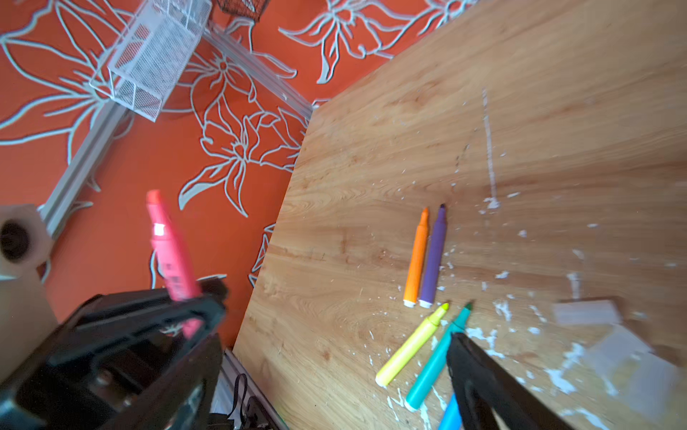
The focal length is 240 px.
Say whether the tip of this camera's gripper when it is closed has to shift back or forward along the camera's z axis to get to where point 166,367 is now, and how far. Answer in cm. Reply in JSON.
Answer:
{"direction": "forward", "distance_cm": 7.3}

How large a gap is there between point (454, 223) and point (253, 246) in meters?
0.57

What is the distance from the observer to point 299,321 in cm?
45.9

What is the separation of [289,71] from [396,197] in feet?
1.84

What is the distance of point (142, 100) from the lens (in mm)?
494

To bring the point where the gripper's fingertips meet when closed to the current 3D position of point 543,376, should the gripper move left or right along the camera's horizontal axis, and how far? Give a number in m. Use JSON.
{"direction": "right", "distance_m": 0.172}

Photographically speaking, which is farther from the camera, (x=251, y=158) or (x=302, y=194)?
(x=251, y=158)

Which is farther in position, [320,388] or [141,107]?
[141,107]

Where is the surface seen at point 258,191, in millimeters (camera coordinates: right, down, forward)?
(-238, -53, 733)

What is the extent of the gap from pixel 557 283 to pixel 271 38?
2.497 ft

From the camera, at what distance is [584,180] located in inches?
8.94

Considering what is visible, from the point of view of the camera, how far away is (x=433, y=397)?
0.823ft

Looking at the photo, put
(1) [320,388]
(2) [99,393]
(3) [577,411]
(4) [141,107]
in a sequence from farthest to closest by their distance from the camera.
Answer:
(4) [141,107] → (1) [320,388] → (3) [577,411] → (2) [99,393]

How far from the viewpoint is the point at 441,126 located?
0.38 m

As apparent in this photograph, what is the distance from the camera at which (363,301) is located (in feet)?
1.20

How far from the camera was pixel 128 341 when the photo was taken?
15.1 centimetres

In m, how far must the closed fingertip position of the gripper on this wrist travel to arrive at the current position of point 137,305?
0.15

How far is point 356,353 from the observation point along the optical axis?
0.34 metres

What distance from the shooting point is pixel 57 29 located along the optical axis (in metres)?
0.48

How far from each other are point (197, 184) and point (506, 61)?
683 millimetres

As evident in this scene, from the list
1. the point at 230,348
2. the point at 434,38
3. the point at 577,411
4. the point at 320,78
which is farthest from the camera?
the point at 320,78

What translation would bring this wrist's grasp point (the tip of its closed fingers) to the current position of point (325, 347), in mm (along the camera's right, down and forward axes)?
(-18, 155, 293)

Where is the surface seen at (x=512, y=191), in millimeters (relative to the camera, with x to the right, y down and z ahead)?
(198, -19, 270)

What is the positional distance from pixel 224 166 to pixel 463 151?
23.60 inches

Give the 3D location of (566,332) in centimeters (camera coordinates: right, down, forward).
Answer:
(19.0, 9.5, 19.9)

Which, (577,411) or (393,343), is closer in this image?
(577,411)

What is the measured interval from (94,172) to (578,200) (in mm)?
790
